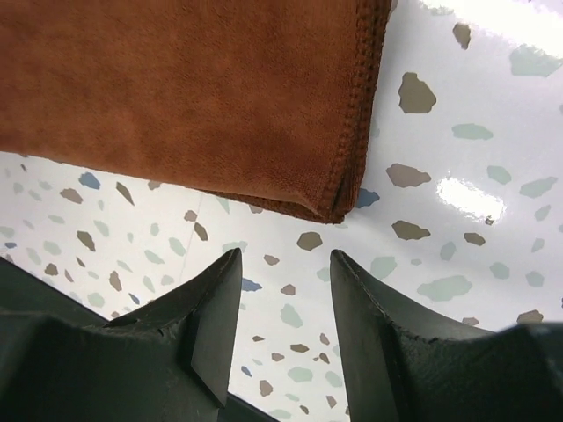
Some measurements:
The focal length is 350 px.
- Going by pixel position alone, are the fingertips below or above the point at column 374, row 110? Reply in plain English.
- In the image, the fingertips are below the point at column 374, row 110.
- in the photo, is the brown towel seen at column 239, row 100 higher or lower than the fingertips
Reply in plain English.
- The brown towel seen at column 239, row 100 is higher in the photo.
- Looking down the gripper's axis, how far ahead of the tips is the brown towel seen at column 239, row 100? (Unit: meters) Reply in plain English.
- In the gripper's forward direction, the gap from the tips to the brown towel seen at column 239, row 100 measures 0.073 m.
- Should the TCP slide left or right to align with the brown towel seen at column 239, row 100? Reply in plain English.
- The lateral correction needed for the brown towel seen at column 239, row 100 is to the left.
